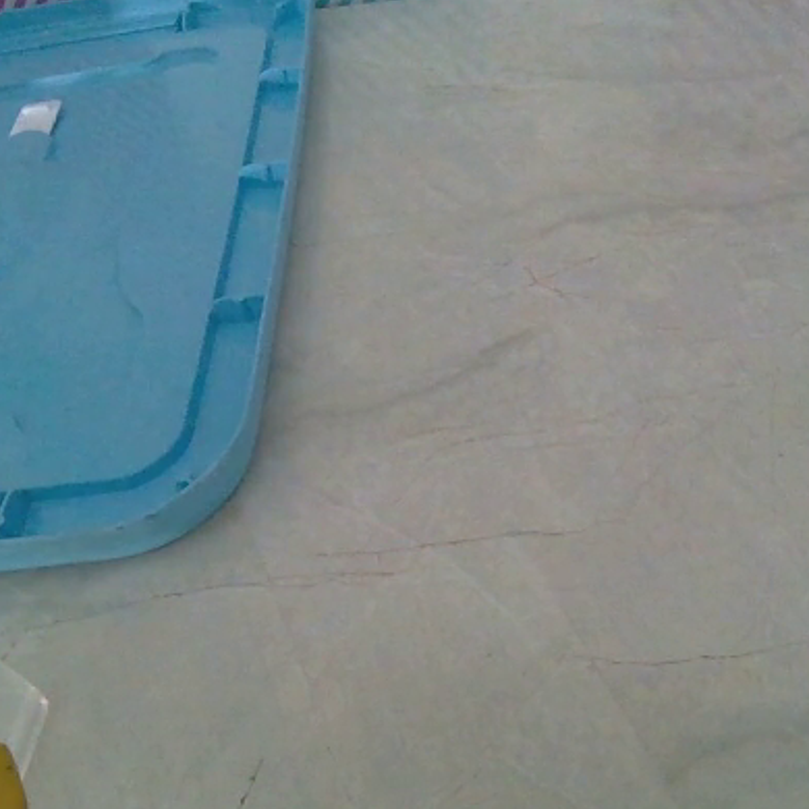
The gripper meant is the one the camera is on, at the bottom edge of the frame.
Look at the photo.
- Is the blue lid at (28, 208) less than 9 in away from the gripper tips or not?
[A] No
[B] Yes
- [A]
